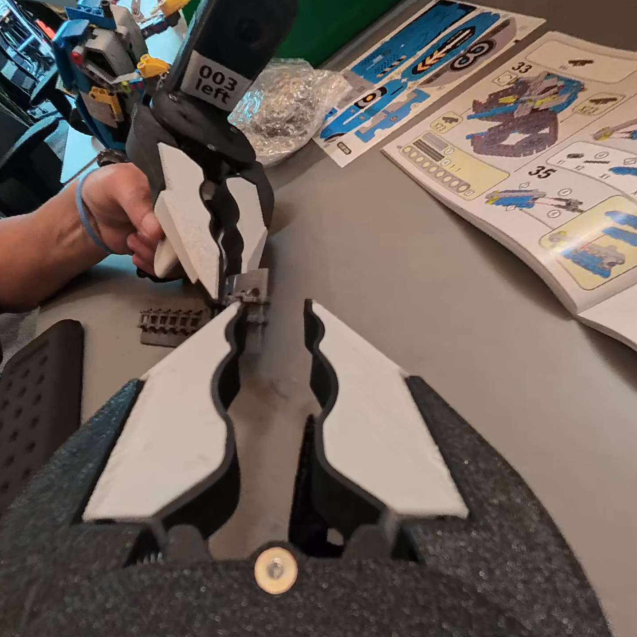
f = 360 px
Operator: Would you say the point at (230,504) or the point at (560,166) is farther from the camera?
Robot: point at (560,166)
Operator: Can you estimate how far the grey table at (430,285) is from the point at (431,415)? (in millimetres) Number only.
Robot: 140
Operator: For the grey table at (430,285) and the point at (431,415), whose distance to the camera is larger?
Robot: grey table at (430,285)
